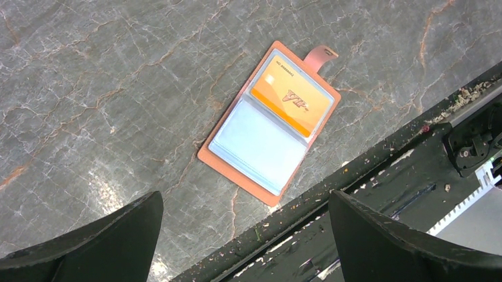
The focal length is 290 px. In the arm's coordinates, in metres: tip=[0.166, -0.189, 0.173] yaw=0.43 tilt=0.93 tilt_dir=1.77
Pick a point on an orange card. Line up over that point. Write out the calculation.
Orange card: at (290, 96)
Going straight down, the gripper lands at: (201, 181)
Gap right in the image ≈ 0.098 m
Gap up in the image ≈ 0.094 m
Image right, in the arm's axes = (cos(yaw), sin(yaw)) = (cos(0.43), sin(0.43)) = (0.909, 0.417)
Image up, in the arm's axes = (-sin(yaw), cos(yaw)) = (-0.417, 0.909)
Move = gap right × image right + gap up × image up = 0.098 × (0.909, 0.417) + 0.094 × (-0.417, 0.909) = (0.050, 0.126) m
New position = tip + move = (0.166, -0.189) + (0.050, 0.126) = (0.216, -0.063) m
Length of the move = √(0.050² + 0.126²) = 0.136 m
Lined up to begin with (within 0.02 m)? 0.136 ≥ 0.02, so no
